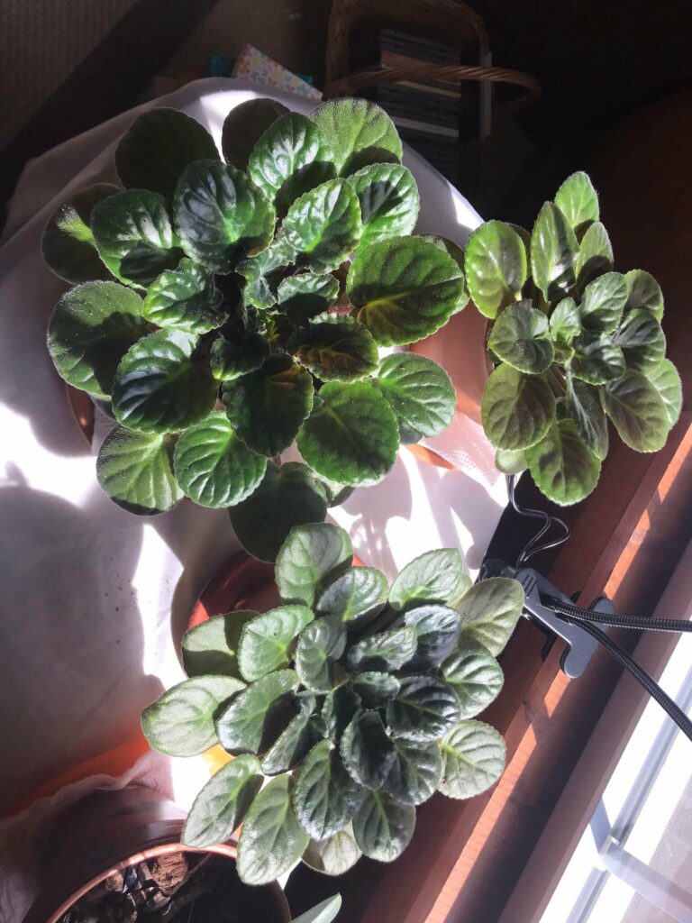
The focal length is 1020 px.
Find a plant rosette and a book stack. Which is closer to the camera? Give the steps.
Plant rosette: pixel (253, 313), depth ≈ 56.9 cm
Book stack: pixel (422, 97), depth ≈ 128.0 cm
Compare the depths: 56.9 < 128.0
Closer to the camera: plant rosette
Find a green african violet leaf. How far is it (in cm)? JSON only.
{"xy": [405, 289], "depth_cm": 56.6}
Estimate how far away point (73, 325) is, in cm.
53.7
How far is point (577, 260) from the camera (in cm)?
67.9
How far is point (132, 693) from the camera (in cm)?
64.8
